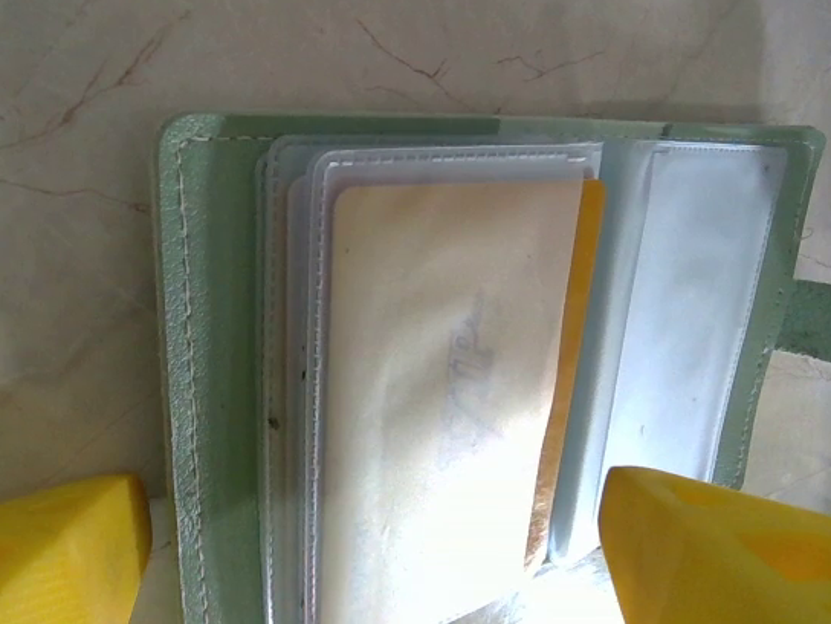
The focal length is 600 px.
> If the gripper were to line up with the pale cream credit card @ (445, 364), would it shift left or right?
Right.
> From where this photo was taken, how far away is the pale cream credit card @ (445, 364)? No need to be exact.
10 centimetres.
